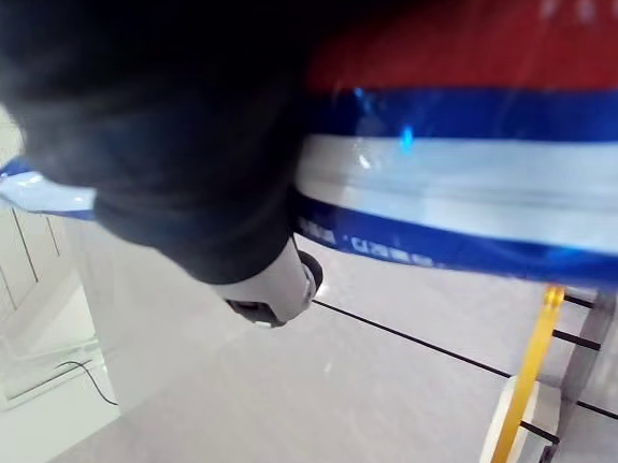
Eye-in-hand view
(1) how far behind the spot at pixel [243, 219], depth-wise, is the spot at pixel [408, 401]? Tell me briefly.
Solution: Around 417 mm deeper.
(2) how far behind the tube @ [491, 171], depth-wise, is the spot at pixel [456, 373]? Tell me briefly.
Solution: Around 376 mm deeper.
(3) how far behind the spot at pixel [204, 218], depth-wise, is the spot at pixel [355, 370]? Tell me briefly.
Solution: Around 467 mm deeper.
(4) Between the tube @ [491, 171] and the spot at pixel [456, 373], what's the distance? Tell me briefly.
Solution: About 460 mm.
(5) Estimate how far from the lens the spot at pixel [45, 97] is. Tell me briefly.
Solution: That's 45 mm.
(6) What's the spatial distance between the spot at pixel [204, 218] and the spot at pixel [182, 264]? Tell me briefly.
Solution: It's about 18 mm.
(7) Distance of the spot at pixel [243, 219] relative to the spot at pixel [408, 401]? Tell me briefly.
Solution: About 521 mm.
